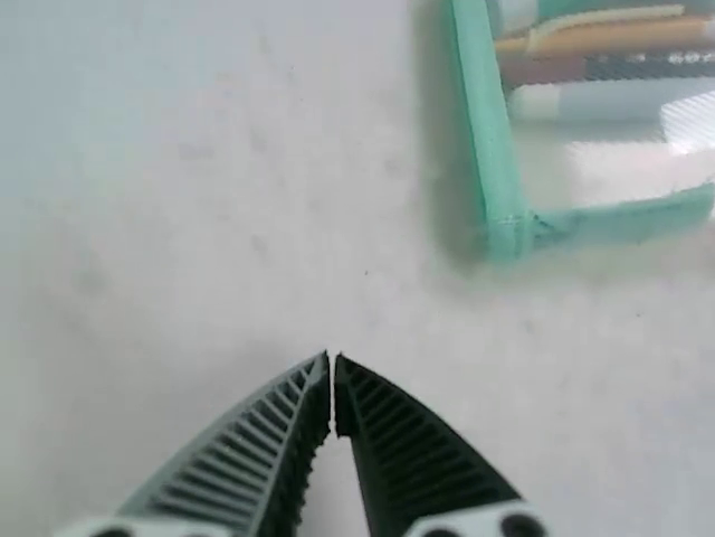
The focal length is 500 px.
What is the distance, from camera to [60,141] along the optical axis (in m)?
0.197

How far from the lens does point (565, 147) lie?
0.169m

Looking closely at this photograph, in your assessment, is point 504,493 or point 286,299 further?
point 286,299

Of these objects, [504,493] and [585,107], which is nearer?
[504,493]

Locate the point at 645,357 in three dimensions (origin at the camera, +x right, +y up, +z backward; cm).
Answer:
(8.4, -2.6, -14.8)

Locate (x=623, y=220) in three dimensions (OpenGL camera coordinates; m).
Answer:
(0.080, 0.014, -0.153)

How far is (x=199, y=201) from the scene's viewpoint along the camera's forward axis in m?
0.183

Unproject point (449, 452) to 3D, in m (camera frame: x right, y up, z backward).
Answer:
(0.017, -0.035, -0.096)

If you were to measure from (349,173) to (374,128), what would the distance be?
2.0cm

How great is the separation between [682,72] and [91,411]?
0.732 feet

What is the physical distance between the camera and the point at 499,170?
15.7 centimetres

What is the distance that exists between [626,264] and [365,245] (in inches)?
3.21

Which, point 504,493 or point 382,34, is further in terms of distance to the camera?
point 382,34

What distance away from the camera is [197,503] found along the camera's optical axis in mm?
83

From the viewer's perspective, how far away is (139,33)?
0.212 meters

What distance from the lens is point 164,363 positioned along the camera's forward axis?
16.5 centimetres

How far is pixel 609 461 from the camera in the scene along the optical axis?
0.141 m

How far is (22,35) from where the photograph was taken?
218 mm

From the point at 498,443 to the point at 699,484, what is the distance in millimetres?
54

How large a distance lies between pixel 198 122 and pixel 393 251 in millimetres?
93

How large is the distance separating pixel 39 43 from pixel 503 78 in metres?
0.193
